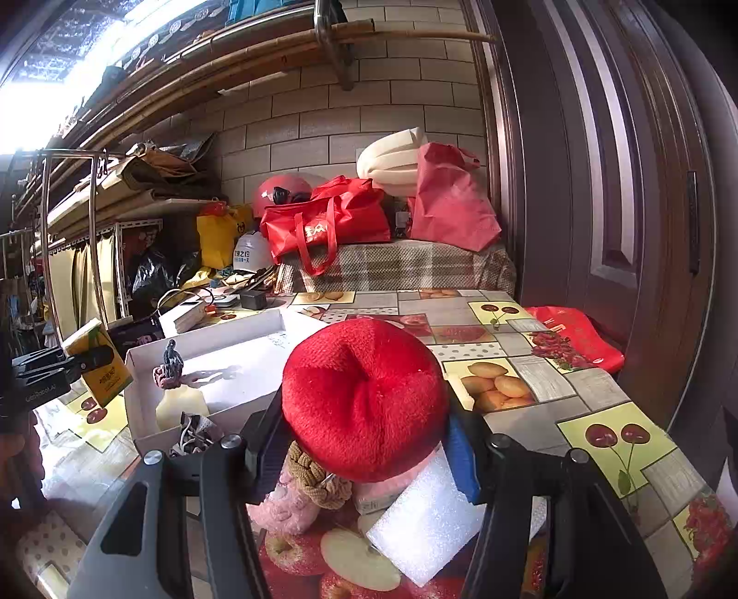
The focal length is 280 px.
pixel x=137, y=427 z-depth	204 millimeters
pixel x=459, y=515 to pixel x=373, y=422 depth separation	30 millimeters
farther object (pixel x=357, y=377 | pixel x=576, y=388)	pixel x=576, y=388
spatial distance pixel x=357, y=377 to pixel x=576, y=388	326 millimeters
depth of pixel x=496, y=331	473 millimeters
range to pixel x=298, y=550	136 millimeters
